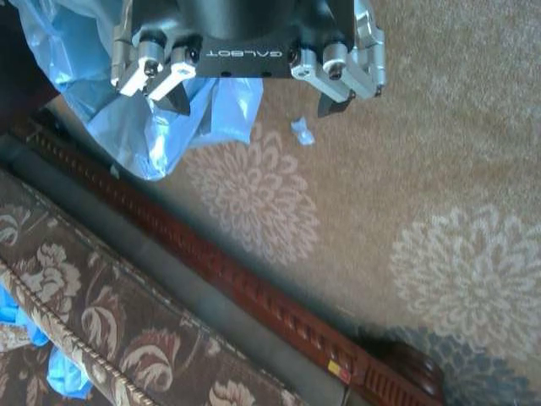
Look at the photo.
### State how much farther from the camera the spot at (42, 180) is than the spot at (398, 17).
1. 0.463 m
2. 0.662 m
2.

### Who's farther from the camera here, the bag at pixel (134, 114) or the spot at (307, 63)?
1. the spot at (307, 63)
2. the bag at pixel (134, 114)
2.

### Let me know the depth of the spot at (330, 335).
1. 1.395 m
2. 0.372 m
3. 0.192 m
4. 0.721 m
4.

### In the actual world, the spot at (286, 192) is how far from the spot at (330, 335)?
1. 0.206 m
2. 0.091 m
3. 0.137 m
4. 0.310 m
4.

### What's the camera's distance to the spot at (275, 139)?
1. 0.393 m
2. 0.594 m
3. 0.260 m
2.

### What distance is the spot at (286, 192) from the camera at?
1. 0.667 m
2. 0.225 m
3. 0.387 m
1.

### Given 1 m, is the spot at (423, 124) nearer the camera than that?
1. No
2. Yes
2.

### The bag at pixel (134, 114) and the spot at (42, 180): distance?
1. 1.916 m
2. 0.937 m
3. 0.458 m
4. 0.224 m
2.

